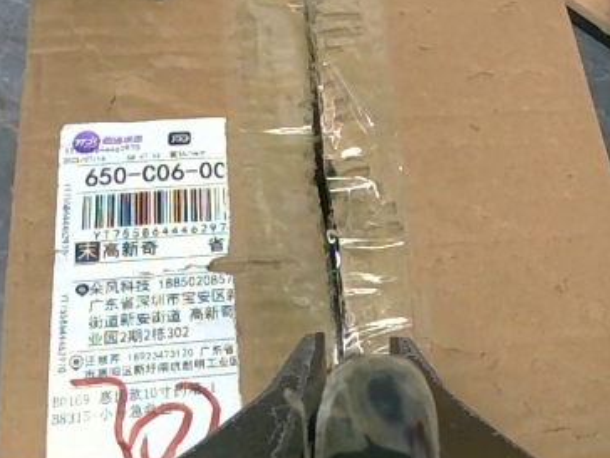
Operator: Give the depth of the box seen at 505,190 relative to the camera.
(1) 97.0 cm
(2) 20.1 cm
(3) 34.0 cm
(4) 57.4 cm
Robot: 2
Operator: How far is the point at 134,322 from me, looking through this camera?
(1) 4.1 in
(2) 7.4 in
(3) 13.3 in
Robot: 2
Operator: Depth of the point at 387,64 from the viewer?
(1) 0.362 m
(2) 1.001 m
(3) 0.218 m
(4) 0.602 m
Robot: 3
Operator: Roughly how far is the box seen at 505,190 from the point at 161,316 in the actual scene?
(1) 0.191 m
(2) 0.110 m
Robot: 2
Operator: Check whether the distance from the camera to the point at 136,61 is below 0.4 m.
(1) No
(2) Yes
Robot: 2
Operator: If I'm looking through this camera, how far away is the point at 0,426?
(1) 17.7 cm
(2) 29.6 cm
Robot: 1
